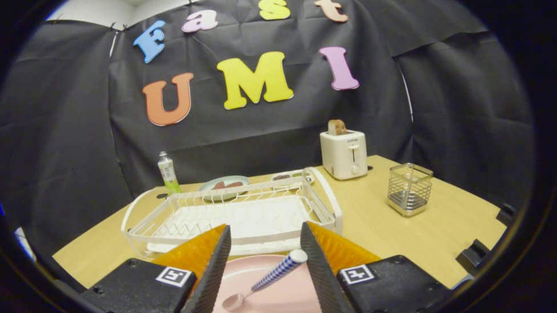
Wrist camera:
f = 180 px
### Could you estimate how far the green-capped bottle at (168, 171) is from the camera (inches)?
Approximately 22.7 inches

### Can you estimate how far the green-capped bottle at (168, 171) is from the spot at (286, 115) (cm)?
Approximately 60.9 centimetres

